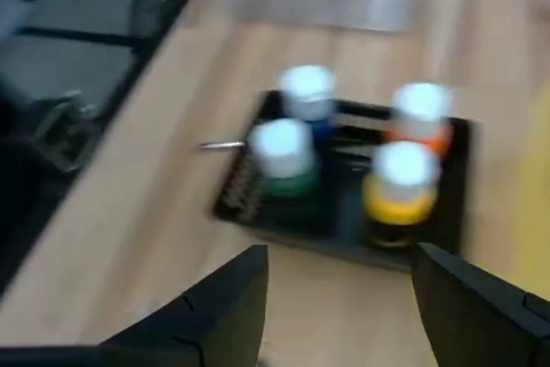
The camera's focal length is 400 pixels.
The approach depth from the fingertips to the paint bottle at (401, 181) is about 3.5 in.
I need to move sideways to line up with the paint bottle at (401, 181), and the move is 1.3 in right.
